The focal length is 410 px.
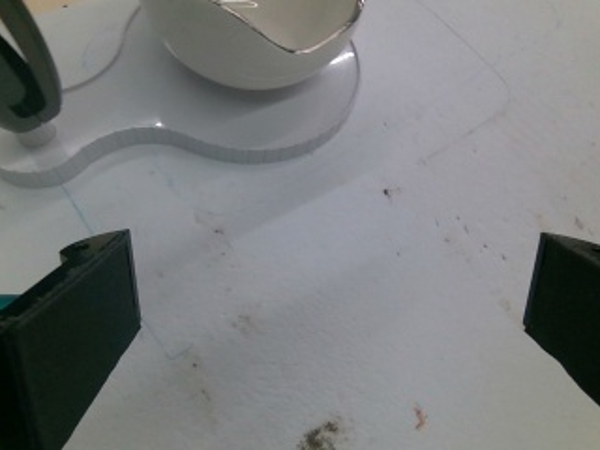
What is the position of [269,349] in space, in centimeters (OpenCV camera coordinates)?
(-1.7, 6.7, 21.8)

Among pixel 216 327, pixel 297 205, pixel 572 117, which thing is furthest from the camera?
pixel 572 117

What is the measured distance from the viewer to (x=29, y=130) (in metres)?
0.200

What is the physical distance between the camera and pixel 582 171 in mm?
319

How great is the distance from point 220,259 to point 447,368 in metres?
0.144

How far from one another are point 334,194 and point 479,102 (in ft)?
0.516

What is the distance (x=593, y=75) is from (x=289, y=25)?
28.6 cm

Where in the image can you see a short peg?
(38, 134)

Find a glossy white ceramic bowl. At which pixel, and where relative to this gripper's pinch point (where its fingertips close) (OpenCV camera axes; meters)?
(254, 36), offset (-0.030, -0.102, 0.090)

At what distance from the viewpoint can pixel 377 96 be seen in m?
0.310

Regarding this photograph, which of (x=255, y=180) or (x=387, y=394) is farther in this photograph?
(x=255, y=180)

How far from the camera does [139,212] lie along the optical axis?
0.771 feet

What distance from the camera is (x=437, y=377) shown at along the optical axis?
230 mm

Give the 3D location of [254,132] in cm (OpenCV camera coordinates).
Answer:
(-2.9, -5.9, 25.9)

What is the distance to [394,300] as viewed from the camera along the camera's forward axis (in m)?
0.244

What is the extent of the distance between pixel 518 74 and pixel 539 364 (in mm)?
244

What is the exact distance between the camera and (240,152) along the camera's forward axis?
25.5 cm

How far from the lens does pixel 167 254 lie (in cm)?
22.8

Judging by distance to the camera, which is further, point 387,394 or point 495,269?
point 495,269
